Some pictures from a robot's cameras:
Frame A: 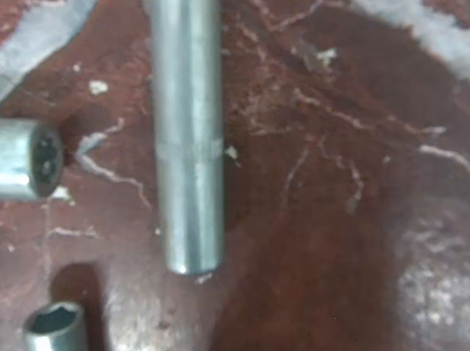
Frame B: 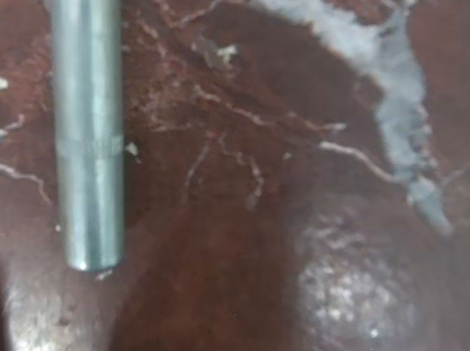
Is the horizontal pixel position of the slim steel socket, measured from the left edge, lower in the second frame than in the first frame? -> yes
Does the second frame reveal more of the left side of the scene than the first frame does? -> no
